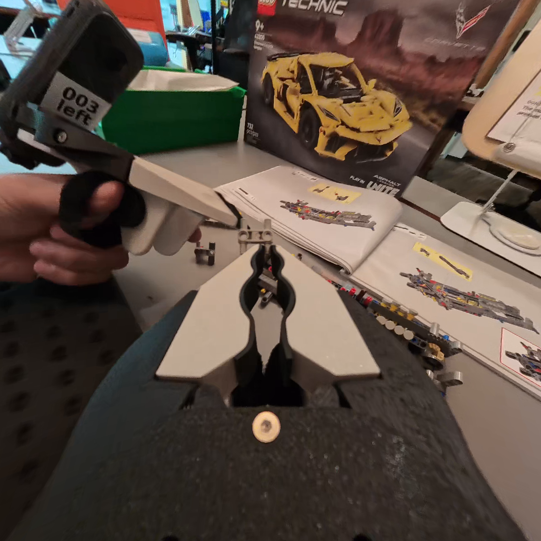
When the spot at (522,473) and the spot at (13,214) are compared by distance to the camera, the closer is the spot at (13,214).
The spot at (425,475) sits four centimetres from the camera.
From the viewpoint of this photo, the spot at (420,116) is thirty-five centimetres away.
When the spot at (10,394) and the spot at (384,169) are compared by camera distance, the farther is the spot at (384,169).
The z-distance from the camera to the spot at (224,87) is forty-seven centimetres.
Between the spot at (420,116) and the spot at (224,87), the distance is thirty-seven centimetres.
